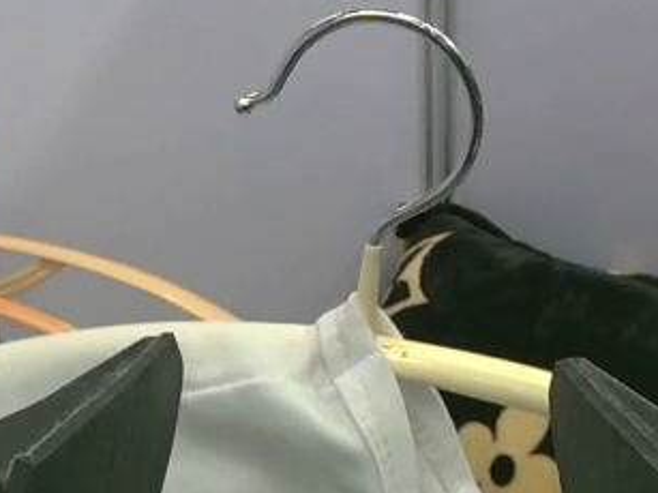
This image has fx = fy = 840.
Tell me if the spot at x=172, y=273 is beyond 0.38 m from the camera.
yes
What's the range from the camera to the spot at x=496, y=371, in meters? Leave out the unit.
0.204
What's the distance from my viewpoint to the spot at x=39, y=48, in meters? Leave out the unit.
0.622
From the camera's point of view, is the spot at x=208, y=52 or the spot at x=41, y=271 farther away?
spot at x=208, y=52
Report the point-to-point distance between the spot at x=39, y=48 and the spot at x=208, y=52. I need it in meters. Leave out the unit.
0.150
Which is farther from the spot the photo was taken from, the spot at x=7, y=427 or the spot at x=243, y=348?
spot at x=243, y=348
Measure the spot at x=172, y=273 to the spot at x=7, y=427, straight line. I need it in meters. Leave out the unit.
0.650
what is distance between the spot at x=496, y=371 and the spot at x=243, y=348
I need it in meters. Leave out the unit.
0.063
